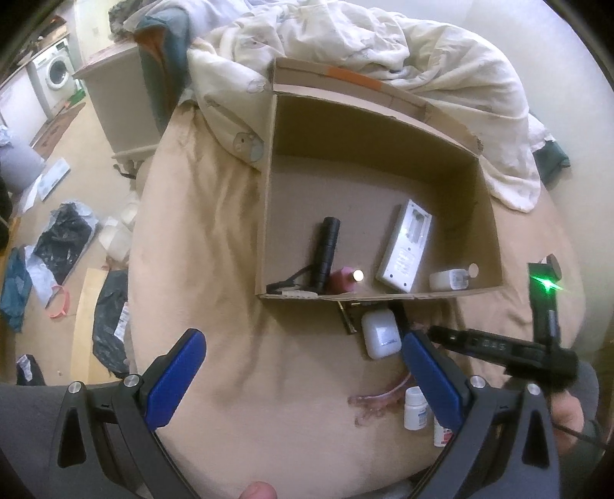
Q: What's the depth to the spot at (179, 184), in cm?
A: 28.2 cm
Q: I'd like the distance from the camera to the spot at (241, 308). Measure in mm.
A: 236 mm
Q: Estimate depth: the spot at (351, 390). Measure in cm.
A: 22.2 cm
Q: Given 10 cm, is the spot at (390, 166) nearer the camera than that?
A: no
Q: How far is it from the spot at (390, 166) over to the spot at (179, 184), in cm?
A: 29.5 cm
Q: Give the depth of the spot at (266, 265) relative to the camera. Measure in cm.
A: 25.4 cm
